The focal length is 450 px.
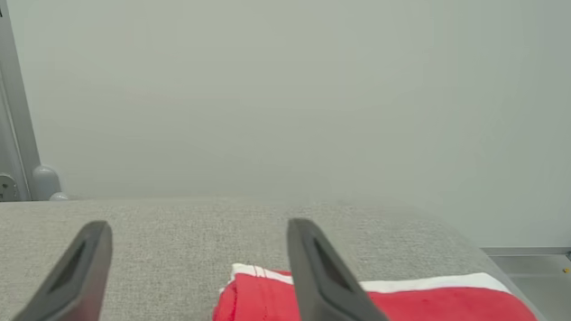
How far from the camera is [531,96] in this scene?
73.5cm

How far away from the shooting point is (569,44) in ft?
2.31

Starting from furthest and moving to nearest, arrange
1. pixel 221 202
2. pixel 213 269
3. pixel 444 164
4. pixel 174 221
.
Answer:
pixel 444 164 → pixel 221 202 → pixel 174 221 → pixel 213 269

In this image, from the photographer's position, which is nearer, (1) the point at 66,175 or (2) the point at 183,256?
(2) the point at 183,256

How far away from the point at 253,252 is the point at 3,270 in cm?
18.2

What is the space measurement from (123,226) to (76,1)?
1.191 ft

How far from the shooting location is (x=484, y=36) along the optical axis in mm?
679

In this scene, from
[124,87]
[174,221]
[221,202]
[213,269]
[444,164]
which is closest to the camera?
[213,269]

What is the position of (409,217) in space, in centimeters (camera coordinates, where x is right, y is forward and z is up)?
(11.1, 43.9, -5.4)

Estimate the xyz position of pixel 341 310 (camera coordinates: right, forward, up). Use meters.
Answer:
(0.010, 0.082, -0.027)

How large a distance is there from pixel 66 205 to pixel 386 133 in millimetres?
498

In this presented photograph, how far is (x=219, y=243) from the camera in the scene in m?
0.34

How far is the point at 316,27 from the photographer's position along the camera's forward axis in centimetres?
63.0

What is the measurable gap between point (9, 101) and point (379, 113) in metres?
0.54

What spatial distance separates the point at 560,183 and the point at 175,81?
0.64 m

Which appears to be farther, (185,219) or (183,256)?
(185,219)

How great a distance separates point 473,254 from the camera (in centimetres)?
39.6

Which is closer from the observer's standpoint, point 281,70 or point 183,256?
point 183,256

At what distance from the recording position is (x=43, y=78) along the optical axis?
1.923ft

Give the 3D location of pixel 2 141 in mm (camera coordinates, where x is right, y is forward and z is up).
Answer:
(-423, 603, 33)

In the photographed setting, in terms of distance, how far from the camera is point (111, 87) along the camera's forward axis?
0.61 metres

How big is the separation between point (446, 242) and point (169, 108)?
408 mm

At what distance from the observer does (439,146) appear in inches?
29.50
